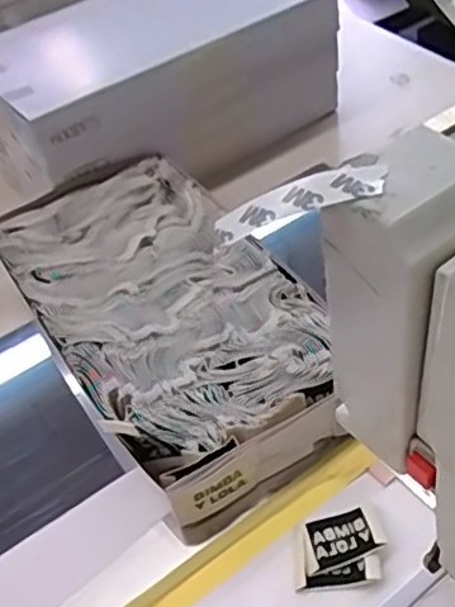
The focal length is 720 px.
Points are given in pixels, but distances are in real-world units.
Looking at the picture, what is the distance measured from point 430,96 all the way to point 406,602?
60.3 centimetres

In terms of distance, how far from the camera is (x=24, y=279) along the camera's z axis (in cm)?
55.4

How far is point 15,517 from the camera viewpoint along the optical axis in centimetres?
44.6

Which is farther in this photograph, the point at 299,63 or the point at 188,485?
the point at 299,63

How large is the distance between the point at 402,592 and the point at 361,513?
54 mm

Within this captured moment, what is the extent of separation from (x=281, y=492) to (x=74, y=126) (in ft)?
1.12

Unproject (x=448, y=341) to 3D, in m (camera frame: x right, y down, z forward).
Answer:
(0.066, 0.012, 0.211)

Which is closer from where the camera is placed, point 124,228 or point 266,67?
point 124,228

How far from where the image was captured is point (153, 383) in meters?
0.46

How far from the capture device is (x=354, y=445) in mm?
445

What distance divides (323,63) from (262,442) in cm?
45.1

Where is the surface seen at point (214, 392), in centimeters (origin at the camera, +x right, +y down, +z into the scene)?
(-0.7, 5.6, 44.9)

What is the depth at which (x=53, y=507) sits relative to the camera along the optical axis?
0.45m

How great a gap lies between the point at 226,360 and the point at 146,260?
121 millimetres

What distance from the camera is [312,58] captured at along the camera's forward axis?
2.355 feet

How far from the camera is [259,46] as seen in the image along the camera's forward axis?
2.191 ft

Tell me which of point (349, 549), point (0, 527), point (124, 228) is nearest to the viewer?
point (349, 549)

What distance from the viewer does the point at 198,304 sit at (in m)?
0.51

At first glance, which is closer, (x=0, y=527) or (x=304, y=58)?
(x=0, y=527)

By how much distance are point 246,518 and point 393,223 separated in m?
0.26

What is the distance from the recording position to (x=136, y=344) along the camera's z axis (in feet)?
1.61

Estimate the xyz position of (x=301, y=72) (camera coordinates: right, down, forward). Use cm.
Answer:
(7.3, -21.7, 72.0)

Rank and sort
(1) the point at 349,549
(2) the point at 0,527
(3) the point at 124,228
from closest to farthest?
1. (1) the point at 349,549
2. (2) the point at 0,527
3. (3) the point at 124,228
